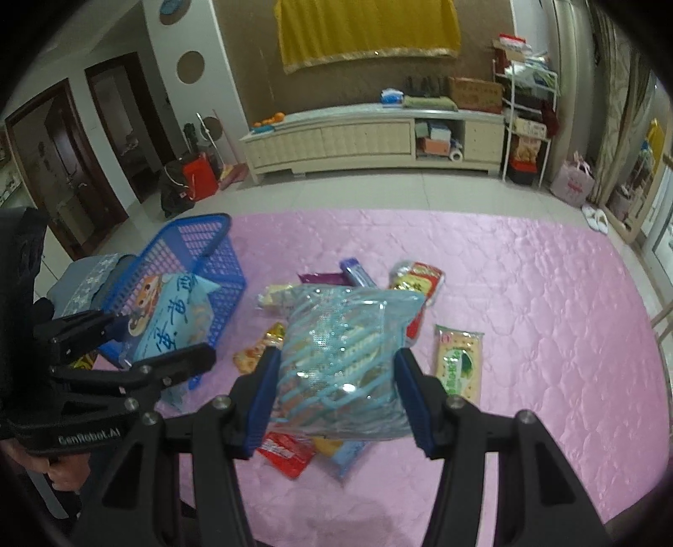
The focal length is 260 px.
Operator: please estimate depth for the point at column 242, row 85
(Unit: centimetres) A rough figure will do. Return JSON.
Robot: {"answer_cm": 145}
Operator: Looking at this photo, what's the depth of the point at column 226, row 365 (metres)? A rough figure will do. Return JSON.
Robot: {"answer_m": 0.33}
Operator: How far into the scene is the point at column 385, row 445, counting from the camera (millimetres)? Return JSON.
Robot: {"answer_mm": 238}
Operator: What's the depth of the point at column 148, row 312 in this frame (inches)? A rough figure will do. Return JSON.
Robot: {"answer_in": 5}
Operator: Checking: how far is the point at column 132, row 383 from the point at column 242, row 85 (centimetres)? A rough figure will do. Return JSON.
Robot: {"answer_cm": 221}
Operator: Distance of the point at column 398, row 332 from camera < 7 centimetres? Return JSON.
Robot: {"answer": false}
